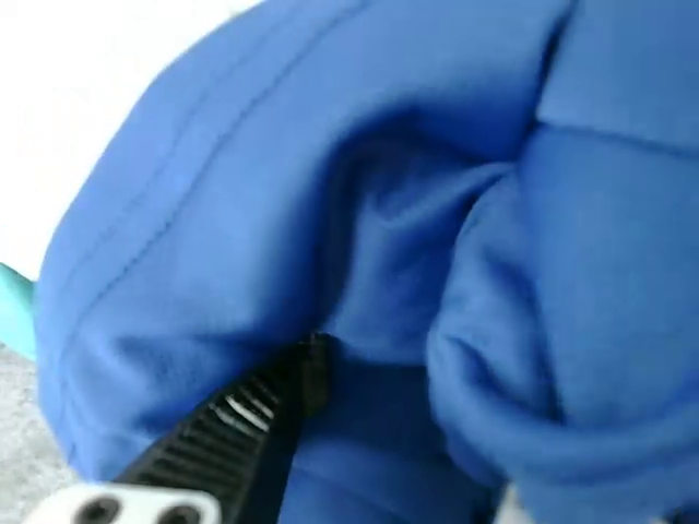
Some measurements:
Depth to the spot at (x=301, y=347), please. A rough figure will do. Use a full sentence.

In this image, the depth of the spot at (x=301, y=347) is roughly 0.12 meters.

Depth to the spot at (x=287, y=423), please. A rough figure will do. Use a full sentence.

In this image, the depth of the spot at (x=287, y=423) is roughly 0.11 meters.

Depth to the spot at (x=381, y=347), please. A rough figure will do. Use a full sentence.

In this image, the depth of the spot at (x=381, y=347) is roughly 0.11 meters.

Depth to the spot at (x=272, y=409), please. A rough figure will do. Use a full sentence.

In this image, the depth of the spot at (x=272, y=409) is roughly 0.10 meters.

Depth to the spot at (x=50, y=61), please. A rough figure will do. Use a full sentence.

In this image, the depth of the spot at (x=50, y=61) is roughly 0.10 meters.

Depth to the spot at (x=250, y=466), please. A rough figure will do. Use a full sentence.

In this image, the depth of the spot at (x=250, y=466) is roughly 0.08 meters.

